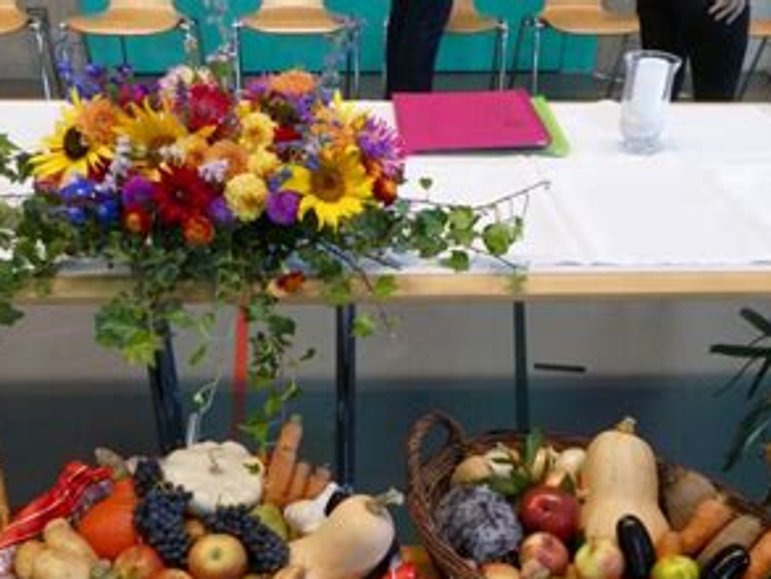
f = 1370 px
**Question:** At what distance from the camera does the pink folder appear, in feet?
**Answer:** 7.7 ft

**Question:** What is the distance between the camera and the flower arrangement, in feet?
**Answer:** 5.7 ft

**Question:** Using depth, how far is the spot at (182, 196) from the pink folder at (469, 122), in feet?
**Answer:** 2.6 ft

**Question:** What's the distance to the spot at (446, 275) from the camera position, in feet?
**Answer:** 6.2 ft

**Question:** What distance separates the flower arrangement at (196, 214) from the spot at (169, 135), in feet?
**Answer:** 0.4 ft

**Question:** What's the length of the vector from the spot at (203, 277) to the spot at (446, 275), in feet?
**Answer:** 1.1 ft

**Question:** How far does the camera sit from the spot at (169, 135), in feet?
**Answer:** 5.8 ft

